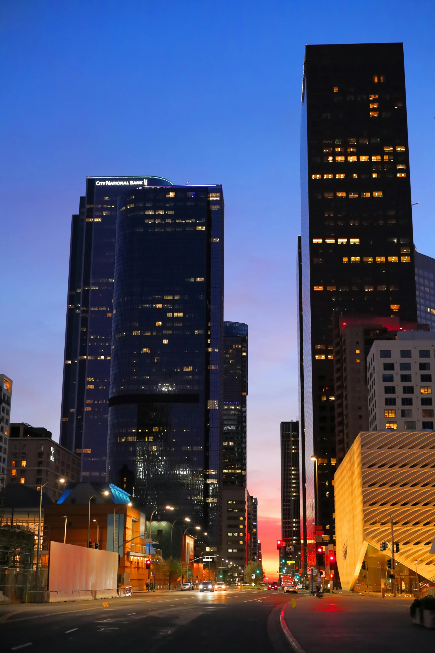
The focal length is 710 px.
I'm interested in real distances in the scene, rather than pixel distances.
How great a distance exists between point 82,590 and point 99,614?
956 inches

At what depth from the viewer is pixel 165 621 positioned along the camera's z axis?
106 feet

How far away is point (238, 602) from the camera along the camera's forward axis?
56.6 metres

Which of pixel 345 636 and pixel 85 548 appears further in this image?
pixel 85 548

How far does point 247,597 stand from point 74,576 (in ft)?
75.1

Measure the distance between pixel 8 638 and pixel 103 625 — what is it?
22.5 feet

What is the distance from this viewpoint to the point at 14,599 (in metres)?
51.0

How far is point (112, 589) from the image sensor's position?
234 feet

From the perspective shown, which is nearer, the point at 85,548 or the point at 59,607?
the point at 59,607

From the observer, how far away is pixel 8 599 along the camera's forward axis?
1951 inches

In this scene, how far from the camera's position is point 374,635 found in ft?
84.7

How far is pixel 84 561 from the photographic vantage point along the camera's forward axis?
60500mm

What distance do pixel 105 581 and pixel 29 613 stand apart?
3413cm

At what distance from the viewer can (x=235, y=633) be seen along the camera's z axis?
2627 cm

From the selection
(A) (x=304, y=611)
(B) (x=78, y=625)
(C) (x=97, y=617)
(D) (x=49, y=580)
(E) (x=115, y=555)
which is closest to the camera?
(B) (x=78, y=625)

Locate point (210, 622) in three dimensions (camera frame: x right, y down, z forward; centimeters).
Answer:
(-34, 1334, 3189)

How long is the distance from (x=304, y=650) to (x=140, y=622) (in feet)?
44.7

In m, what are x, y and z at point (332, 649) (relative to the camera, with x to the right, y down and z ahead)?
(3.39, 9.47, 20.80)

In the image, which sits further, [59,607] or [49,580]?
[49,580]

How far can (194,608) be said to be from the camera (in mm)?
44969

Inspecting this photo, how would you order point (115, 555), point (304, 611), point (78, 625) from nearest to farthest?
point (78, 625) < point (304, 611) < point (115, 555)

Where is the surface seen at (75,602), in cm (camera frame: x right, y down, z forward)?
(-1098, 2128, 5469)

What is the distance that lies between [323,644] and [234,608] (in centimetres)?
2500
